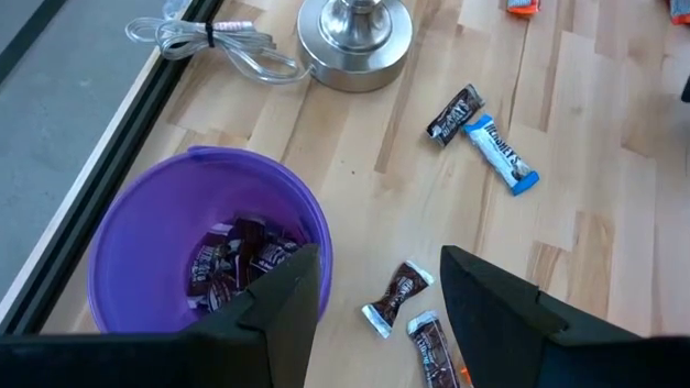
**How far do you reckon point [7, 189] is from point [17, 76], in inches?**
17.3

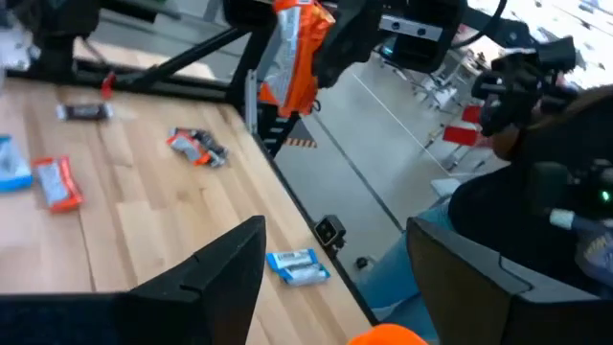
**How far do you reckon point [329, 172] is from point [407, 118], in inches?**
95.8

